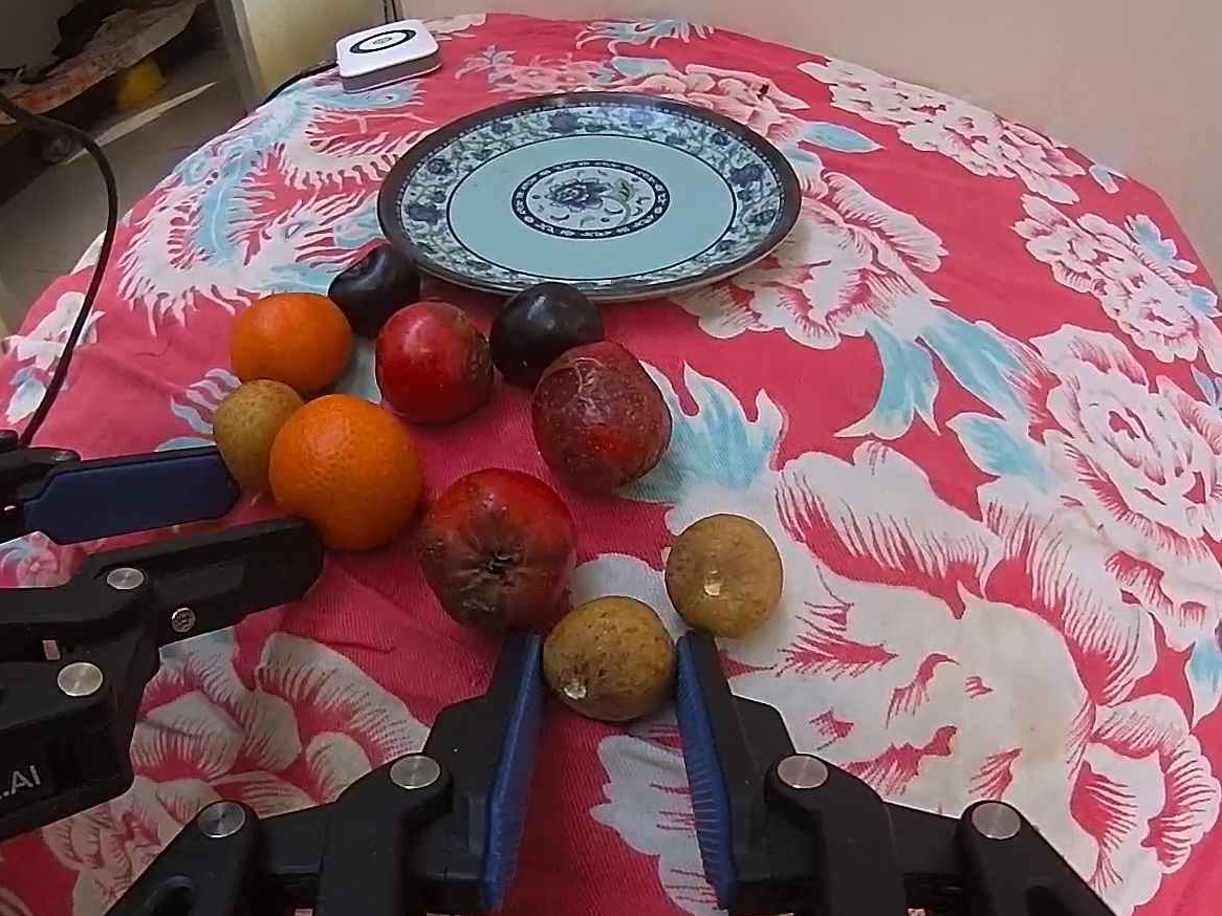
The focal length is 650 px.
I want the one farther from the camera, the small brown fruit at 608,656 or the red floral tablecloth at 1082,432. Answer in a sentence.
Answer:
Of the small brown fruit at 608,656 and the red floral tablecloth at 1082,432, the more distant from the viewpoint is the red floral tablecloth.
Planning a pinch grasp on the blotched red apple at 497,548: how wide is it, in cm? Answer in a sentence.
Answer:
Side to side, the width of the blotched red apple at 497,548 is about 3 centimeters.
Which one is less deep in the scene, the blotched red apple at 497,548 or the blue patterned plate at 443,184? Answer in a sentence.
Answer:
The blotched red apple at 497,548 and the blue patterned plate at 443,184 differ in depth, and the closer of them is the blotched red apple.
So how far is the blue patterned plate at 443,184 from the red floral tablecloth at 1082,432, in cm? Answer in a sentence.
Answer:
A straight line from the blue patterned plate at 443,184 to the red floral tablecloth at 1082,432 would be 24 centimeters long.
